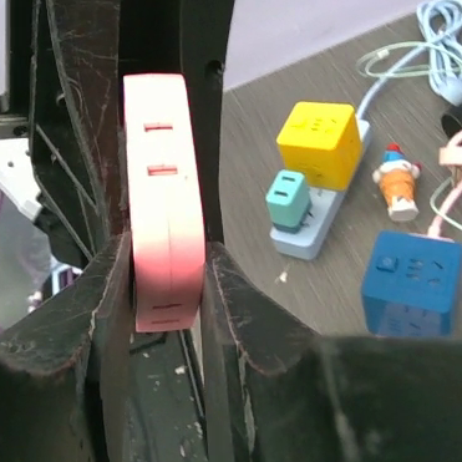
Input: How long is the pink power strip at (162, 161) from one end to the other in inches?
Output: 3 inches
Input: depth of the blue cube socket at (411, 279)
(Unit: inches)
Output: 15 inches
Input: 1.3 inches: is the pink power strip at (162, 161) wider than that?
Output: No
